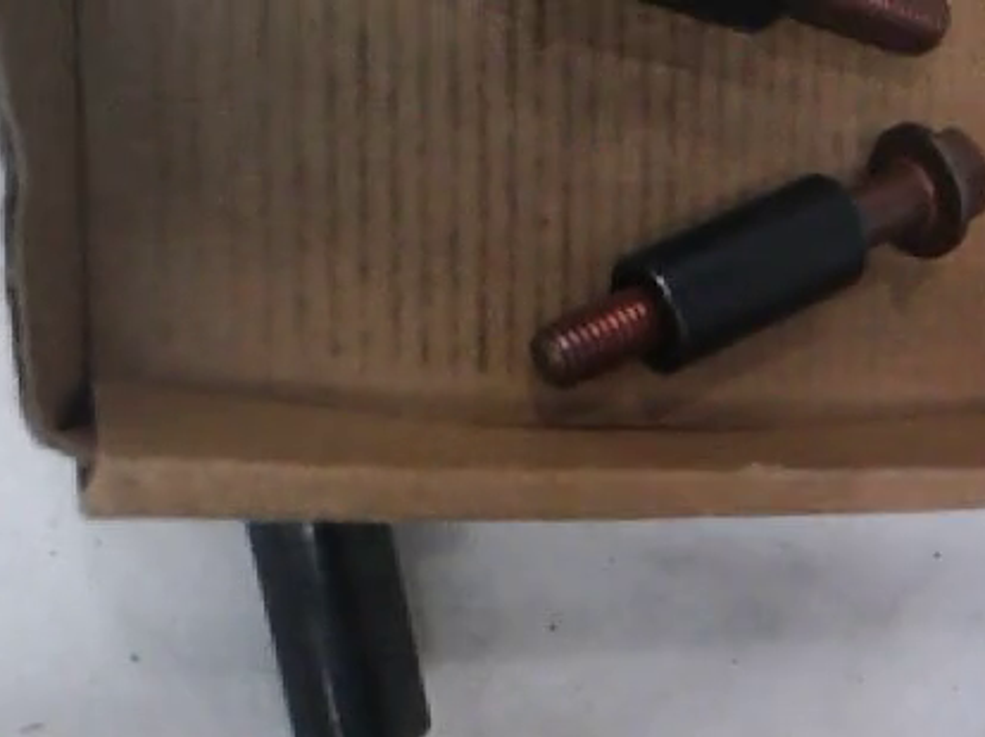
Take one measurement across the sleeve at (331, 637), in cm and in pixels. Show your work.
True size ≈ 1.8 cm
Opposite edges: (273, 651), (410, 620)
Size in the image = √((410 - 273)² + (651 - 620)²) = 140 px
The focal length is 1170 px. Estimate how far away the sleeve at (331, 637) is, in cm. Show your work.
Depth = focal length · true size / size in the image = 1170 · 1.8 / 140 = 15.0 cm
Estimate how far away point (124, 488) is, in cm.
11.2
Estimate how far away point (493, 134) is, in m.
0.16
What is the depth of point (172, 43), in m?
0.14
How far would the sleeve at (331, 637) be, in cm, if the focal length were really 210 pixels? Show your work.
Depth = focal length · true size / size in the image = 210 · 1.8 / 140 = 2.7 cm
